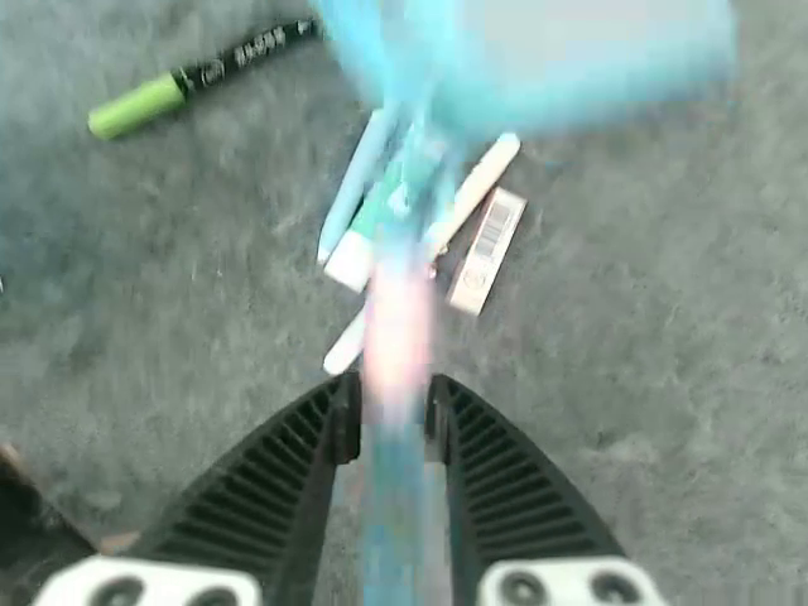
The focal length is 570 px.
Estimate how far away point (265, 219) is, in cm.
25.9
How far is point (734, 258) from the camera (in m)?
0.29
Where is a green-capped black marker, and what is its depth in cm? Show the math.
Position in the image: (167, 94)
Endpoints: (90, 129), (316, 22)
Size in pixels = sqrt((316 - 90)^2 + (129 - 22)^2) = 250 px
True size: about 10.8 cm
Depth = focal length * true size / size in pixels = 570 * 10.8 / 250 = 24.6 cm
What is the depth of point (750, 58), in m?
0.29
